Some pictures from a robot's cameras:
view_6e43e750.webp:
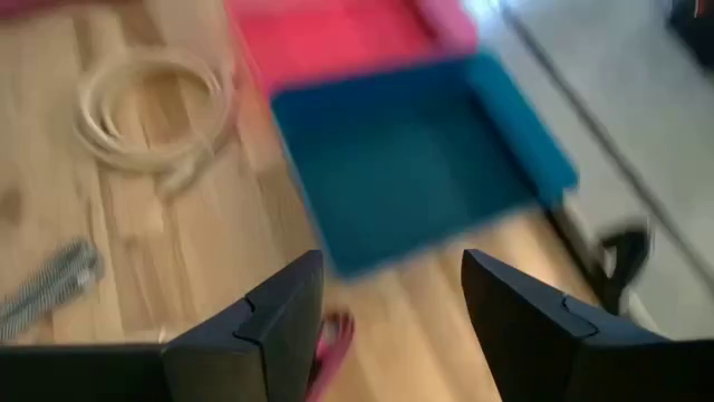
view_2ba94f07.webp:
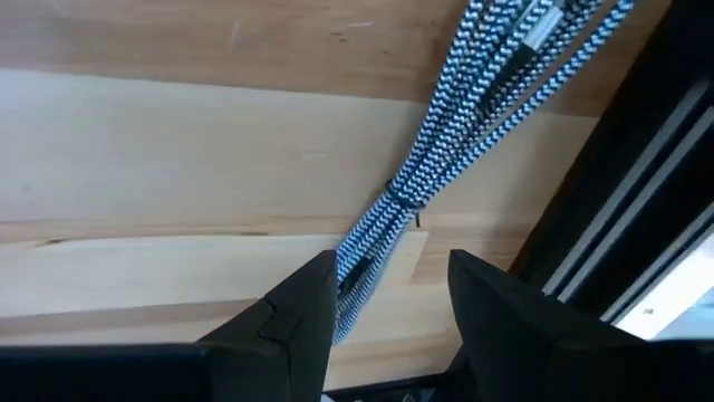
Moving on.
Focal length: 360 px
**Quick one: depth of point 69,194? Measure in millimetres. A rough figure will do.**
About 108 mm.

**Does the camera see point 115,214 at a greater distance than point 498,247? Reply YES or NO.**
NO.

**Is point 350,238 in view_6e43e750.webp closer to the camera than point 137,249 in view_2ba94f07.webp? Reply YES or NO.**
NO.

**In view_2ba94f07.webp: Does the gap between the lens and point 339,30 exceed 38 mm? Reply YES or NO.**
YES.

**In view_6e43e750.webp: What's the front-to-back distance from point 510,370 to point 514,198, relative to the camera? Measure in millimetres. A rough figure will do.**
About 315 mm.

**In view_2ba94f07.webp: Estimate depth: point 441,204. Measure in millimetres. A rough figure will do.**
About 140 mm.

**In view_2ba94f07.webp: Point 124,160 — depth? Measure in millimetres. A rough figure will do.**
About 104 mm.

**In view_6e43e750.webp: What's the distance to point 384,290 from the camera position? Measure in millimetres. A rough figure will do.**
About 330 mm.

